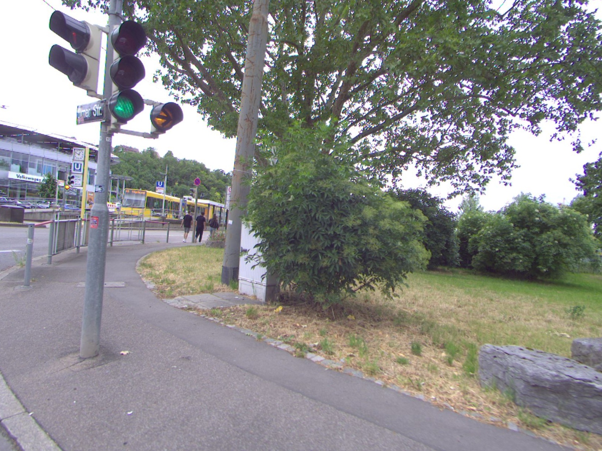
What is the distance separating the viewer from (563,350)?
5.40m

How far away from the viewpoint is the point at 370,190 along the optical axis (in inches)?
218

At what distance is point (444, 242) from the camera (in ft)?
58.9

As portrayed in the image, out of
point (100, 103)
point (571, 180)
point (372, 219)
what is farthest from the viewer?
point (571, 180)

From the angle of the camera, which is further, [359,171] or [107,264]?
[359,171]

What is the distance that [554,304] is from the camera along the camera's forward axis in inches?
395

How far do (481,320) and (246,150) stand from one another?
5436 millimetres

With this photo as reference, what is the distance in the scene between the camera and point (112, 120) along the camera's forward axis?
3437 mm

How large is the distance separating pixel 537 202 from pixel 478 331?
1576cm

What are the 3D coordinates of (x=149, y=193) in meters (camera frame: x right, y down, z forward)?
(-14.97, -3.06, 36.92)

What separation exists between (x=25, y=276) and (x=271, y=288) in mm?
4620

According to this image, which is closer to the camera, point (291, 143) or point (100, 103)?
point (100, 103)

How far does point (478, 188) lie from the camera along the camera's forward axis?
57.6 feet

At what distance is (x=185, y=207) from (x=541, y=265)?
32820 millimetres

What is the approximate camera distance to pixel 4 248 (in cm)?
1057

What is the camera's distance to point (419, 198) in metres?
21.1

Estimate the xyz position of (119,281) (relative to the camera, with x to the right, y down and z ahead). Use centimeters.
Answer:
(-345, 103, 703)

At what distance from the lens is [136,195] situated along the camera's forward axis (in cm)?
3660

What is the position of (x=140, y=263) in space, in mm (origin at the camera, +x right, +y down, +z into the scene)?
(-4074, 930, 9417)

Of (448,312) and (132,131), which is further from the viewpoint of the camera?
(448,312)

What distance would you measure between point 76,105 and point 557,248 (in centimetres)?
1918

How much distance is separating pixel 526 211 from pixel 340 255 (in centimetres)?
1729

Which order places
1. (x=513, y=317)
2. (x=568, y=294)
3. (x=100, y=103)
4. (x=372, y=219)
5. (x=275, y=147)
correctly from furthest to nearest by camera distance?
(x=568, y=294)
(x=513, y=317)
(x=275, y=147)
(x=372, y=219)
(x=100, y=103)
